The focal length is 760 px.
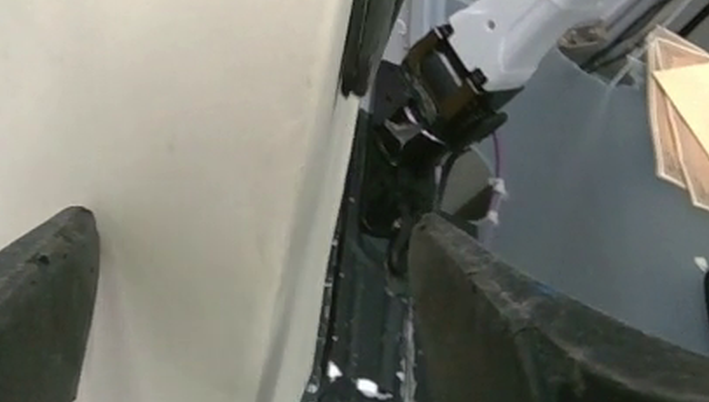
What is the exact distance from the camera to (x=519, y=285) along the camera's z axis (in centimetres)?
10.7

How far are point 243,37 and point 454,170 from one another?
0.60m

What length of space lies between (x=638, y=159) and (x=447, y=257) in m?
0.82

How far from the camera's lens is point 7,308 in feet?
0.30

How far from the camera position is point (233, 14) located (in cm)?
13.0

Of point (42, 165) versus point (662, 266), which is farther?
point (662, 266)

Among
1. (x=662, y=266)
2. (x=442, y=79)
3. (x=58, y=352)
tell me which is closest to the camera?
(x=58, y=352)

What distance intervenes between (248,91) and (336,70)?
0.02 m

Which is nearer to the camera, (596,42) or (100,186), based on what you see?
(100,186)

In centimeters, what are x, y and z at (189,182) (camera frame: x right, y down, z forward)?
(-3.1, -0.3, 13.8)

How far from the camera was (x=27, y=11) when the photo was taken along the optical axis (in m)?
0.14

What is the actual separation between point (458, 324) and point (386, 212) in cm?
54.8

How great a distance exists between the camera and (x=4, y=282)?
9.9 centimetres

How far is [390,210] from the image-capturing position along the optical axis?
0.66 metres

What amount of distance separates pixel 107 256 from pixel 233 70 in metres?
0.05

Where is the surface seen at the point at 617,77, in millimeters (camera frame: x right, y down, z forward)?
(312, -150, 938)

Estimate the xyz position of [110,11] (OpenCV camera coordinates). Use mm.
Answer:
(-47, -36, 138)

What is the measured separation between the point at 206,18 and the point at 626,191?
772 millimetres

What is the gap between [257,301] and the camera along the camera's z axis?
137mm

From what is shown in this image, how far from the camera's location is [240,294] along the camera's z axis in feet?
0.45

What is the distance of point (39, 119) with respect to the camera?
0.15 m

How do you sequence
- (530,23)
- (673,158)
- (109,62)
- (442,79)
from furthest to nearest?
(673,158)
(442,79)
(530,23)
(109,62)

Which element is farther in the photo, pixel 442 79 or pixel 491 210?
pixel 491 210
